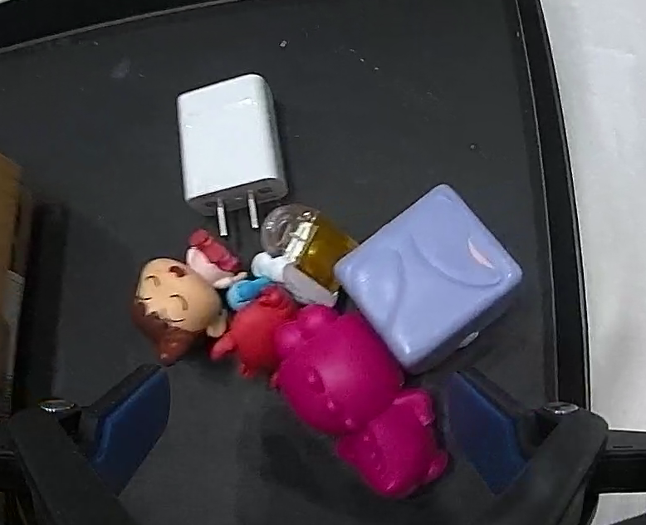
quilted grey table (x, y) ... not found
small doll position in the image ... (x=183, y=305)
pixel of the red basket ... red basket not found
camera range to the point at (x=70, y=380) ... 23.7 centimeters
the point at (x=290, y=71)/the black tray at (x=547, y=79) closer to camera ... the black tray at (x=547, y=79)
lilac cube pixel ... (x=431, y=291)
